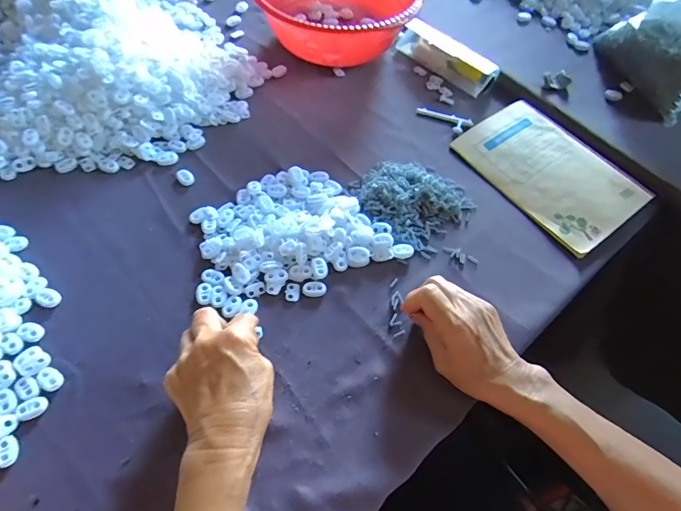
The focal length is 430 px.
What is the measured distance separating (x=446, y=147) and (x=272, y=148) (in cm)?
22.2

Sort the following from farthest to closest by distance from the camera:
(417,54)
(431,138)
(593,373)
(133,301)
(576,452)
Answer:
(593,373)
(417,54)
(431,138)
(133,301)
(576,452)

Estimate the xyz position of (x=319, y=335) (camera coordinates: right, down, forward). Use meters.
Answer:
(-0.019, 0.075, 0.401)

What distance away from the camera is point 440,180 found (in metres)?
0.503

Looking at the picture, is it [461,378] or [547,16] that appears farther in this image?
[547,16]

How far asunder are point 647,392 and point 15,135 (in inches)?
42.16

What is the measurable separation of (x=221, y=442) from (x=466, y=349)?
0.648 feet

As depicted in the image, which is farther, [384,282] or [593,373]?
[593,373]

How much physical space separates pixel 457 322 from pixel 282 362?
0.524ft

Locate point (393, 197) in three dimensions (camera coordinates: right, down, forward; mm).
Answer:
(59, -64, 467)

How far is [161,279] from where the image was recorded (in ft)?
1.407

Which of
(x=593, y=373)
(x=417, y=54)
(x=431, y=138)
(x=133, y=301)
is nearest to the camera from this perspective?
(x=133, y=301)

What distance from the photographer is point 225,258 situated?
0.438 metres

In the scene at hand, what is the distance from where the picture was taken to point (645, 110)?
57.8 cm

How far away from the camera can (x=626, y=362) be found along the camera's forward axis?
77.4 centimetres

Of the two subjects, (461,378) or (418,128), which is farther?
(418,128)

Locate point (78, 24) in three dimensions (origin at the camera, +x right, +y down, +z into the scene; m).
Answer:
(-0.340, -0.300, 0.571)

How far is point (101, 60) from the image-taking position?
0.516m

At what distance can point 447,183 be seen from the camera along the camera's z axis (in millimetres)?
502

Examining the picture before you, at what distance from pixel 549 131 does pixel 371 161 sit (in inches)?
9.53

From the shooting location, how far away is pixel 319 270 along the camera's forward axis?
0.427 m

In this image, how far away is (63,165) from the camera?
504mm

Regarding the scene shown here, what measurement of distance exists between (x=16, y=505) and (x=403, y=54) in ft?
2.232
